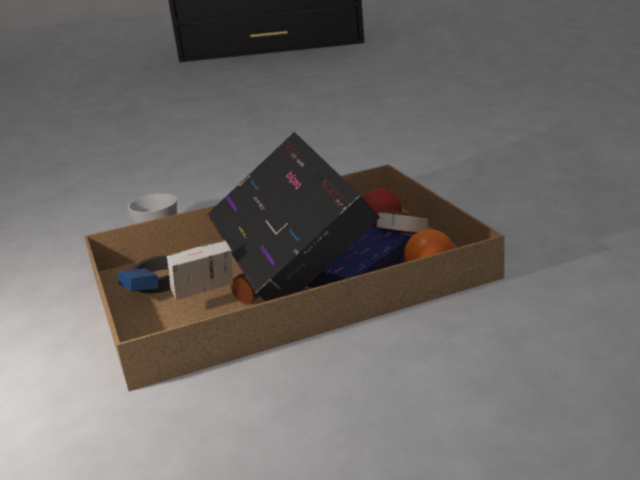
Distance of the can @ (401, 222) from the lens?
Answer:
around 4.1 feet
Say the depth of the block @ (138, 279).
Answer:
around 3.9 feet
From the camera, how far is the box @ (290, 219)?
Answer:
around 3.8 feet
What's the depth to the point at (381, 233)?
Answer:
around 4.3 feet
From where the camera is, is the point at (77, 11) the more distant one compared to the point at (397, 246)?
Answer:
yes
